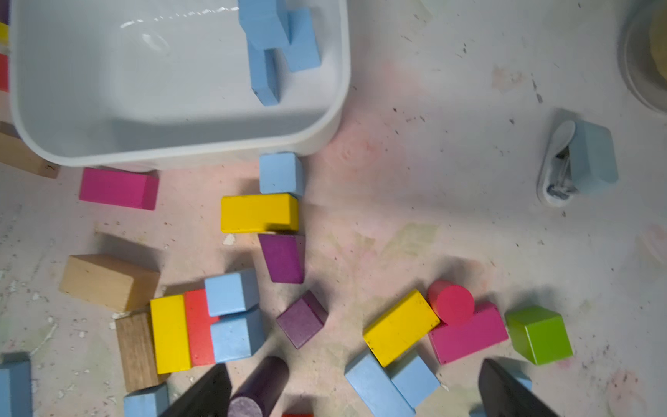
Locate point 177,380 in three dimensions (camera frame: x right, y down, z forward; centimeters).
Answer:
(-14.1, 14.6, 23.6)

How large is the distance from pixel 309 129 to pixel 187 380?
233 mm

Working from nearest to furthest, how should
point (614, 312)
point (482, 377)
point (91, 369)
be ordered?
point (482, 377), point (614, 312), point (91, 369)

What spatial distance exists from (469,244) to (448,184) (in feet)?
0.179

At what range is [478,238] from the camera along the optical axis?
0.737 ft

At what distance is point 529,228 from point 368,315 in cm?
16.2

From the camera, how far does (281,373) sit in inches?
8.33

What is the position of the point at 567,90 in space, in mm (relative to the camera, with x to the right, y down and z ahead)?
(217, -102, 233)

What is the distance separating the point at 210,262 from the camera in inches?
9.66

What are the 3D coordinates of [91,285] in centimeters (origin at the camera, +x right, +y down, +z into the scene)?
(-19.9, 6.0, 22.3)

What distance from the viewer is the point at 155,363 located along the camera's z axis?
22.6cm

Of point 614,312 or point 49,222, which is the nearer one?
point 614,312

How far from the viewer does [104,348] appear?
246mm

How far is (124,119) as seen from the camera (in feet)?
0.882

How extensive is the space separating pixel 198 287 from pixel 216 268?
0.023 metres

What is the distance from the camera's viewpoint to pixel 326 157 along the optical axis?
0.806ft

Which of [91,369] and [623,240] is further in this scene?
[91,369]

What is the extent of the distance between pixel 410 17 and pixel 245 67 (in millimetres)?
164

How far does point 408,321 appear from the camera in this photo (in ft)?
0.679

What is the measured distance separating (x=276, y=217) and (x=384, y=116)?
0.132 metres

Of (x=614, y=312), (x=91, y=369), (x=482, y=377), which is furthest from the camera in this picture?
(x=91, y=369)

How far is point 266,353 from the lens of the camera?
0.231 metres

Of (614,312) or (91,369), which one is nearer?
(614,312)
